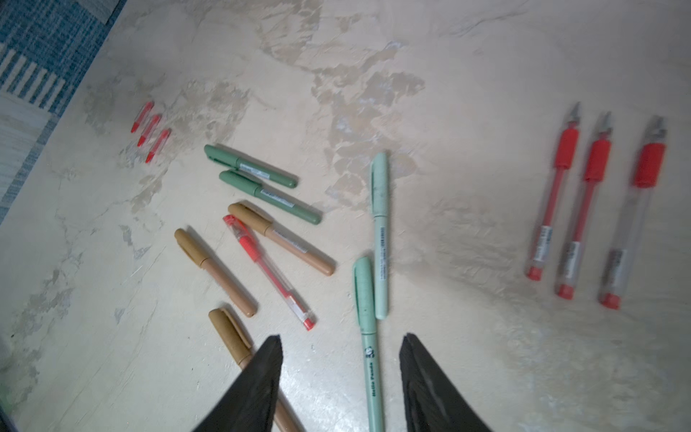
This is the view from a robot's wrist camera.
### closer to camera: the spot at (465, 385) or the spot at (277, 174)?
the spot at (465, 385)

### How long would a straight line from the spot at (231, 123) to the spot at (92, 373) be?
32.5 cm

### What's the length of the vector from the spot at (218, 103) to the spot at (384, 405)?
37.2 cm

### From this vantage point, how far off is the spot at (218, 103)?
33.2 cm

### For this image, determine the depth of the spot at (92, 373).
28.6 cm

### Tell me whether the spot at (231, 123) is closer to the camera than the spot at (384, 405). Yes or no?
no

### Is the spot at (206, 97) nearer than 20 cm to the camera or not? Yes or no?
no

